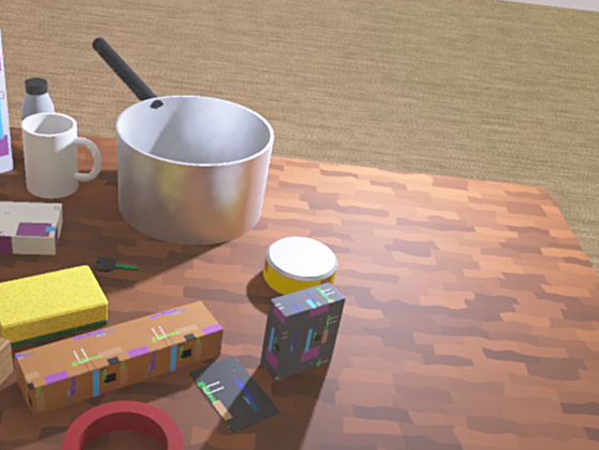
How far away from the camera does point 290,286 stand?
0.817 m

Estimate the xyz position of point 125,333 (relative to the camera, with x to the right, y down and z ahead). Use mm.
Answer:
(-170, 106, 687)

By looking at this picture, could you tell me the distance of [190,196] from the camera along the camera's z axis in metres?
0.850

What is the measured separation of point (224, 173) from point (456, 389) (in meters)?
0.354

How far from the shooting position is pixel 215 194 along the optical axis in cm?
85.6

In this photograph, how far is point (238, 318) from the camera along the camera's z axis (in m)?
0.787

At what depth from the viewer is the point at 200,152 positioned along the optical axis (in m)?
1.033

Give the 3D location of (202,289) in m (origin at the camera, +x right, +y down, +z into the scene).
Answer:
(-0.112, 0.074, 0.820)

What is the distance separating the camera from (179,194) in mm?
848

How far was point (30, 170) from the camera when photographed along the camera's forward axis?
0.916 m

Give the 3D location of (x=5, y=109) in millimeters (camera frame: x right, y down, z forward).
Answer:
(-390, -154, 929)

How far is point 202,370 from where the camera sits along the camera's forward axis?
0.710m

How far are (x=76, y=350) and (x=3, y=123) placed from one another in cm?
42.0

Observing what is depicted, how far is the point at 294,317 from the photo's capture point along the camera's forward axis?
675mm

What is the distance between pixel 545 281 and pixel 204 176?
1.494 ft
